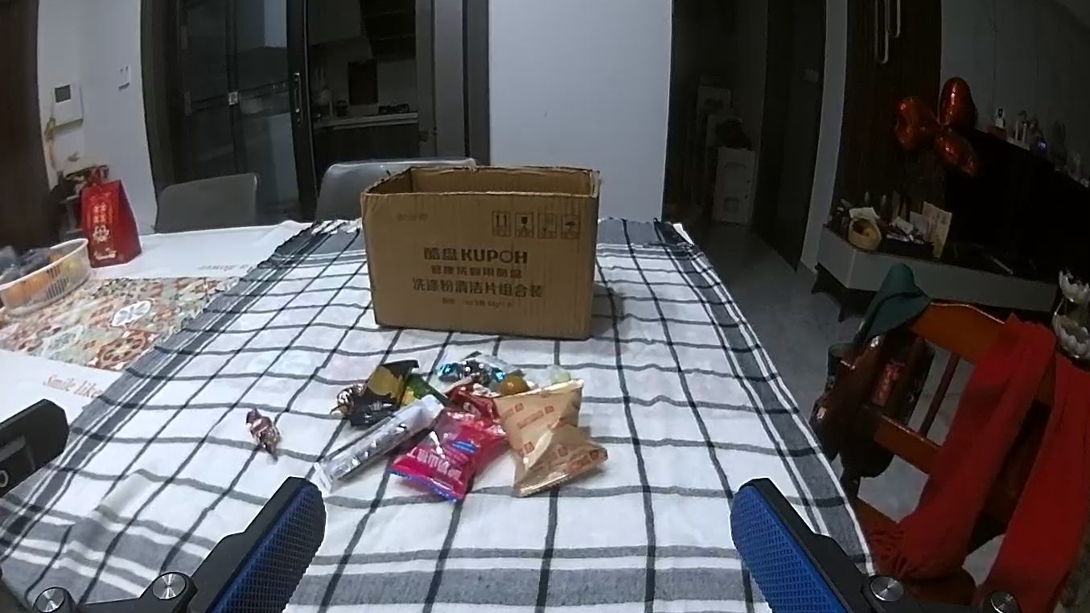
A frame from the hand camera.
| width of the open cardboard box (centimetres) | 22.9 |
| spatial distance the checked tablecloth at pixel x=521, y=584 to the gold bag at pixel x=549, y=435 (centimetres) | 10.2 |
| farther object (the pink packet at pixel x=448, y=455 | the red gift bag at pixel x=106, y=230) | red gift bag |
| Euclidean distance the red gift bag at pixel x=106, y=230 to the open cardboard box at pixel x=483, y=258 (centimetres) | 94.2 |
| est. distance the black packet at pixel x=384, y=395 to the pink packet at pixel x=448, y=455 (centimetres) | 9.5 |
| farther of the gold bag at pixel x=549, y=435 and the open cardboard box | open cardboard box |
